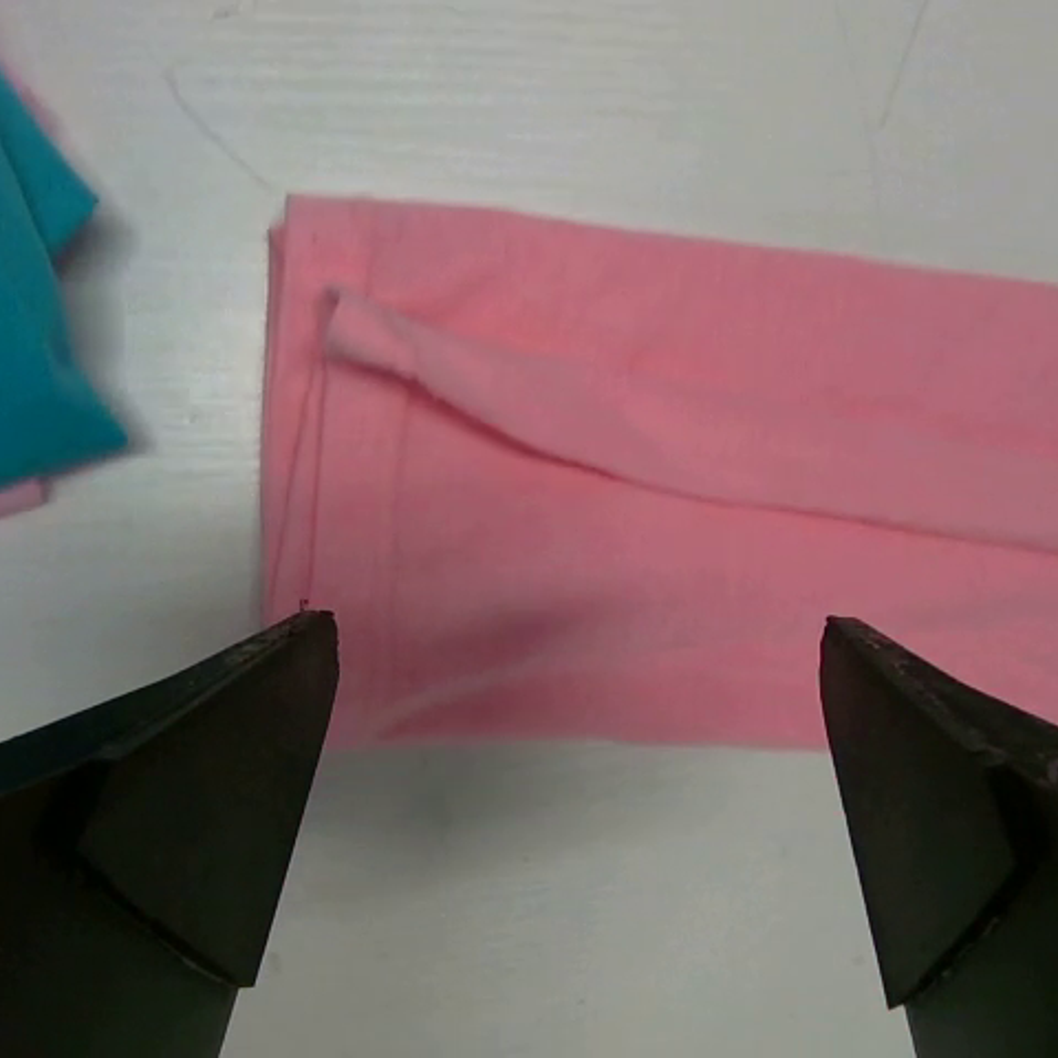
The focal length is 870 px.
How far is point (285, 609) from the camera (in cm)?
24.6
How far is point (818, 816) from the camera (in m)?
0.303
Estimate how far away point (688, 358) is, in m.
0.275
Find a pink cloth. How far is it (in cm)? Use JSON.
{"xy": [585, 468], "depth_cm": 26.9}
